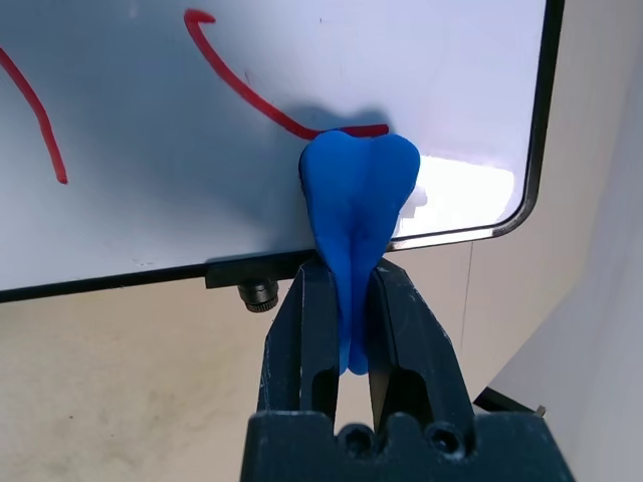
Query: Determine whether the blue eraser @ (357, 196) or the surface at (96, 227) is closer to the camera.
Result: blue eraser @ (357, 196)
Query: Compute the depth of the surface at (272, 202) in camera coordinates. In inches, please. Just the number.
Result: 5.4
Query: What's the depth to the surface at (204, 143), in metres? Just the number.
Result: 0.122
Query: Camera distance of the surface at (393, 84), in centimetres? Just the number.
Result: 12.0
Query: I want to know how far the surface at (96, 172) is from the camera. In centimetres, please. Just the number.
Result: 12.3
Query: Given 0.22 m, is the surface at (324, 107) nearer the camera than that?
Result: Yes
